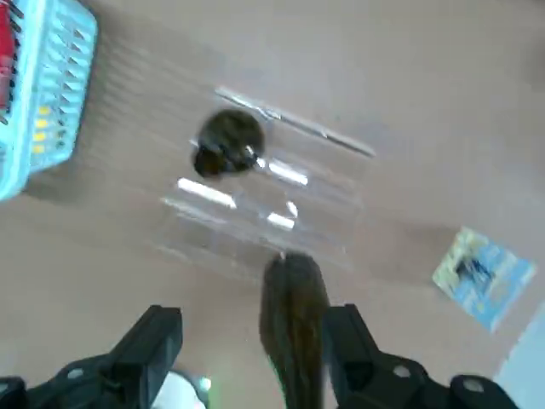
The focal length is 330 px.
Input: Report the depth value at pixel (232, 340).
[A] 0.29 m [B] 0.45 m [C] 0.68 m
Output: C
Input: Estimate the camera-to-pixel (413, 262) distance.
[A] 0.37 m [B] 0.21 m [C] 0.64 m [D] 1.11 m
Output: C
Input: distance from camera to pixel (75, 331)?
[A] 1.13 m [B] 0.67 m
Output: B
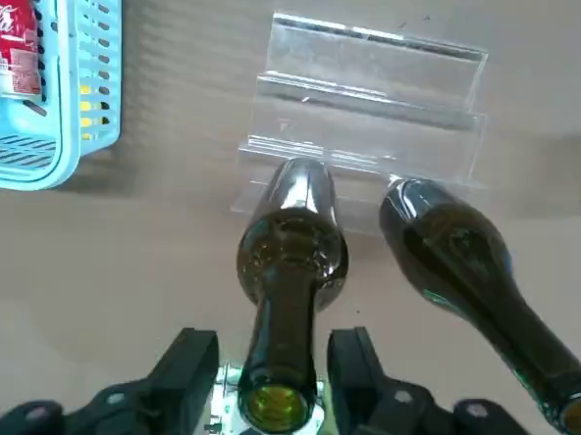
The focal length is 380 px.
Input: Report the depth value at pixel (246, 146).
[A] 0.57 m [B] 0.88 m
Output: A
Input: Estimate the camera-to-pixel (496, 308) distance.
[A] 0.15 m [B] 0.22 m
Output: B
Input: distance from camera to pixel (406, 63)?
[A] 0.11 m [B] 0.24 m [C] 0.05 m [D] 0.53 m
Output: D
